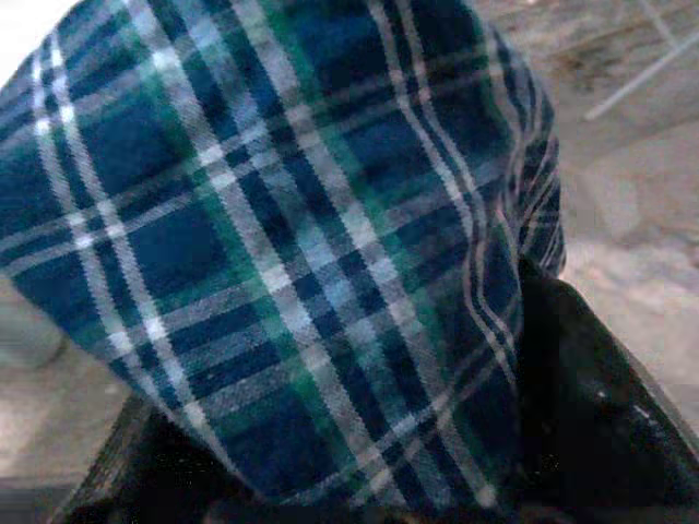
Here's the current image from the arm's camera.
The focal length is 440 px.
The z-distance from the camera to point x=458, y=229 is 6.1 cm.
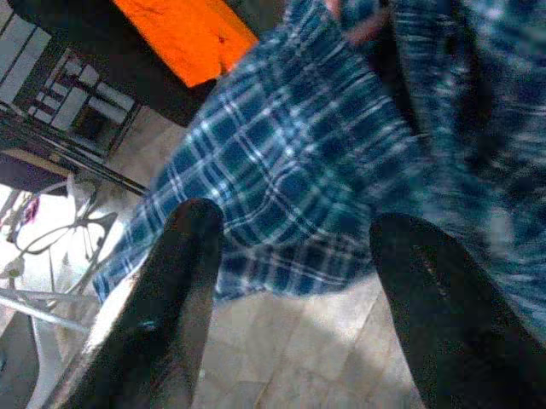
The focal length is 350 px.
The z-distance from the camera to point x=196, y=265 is 7.1 cm.
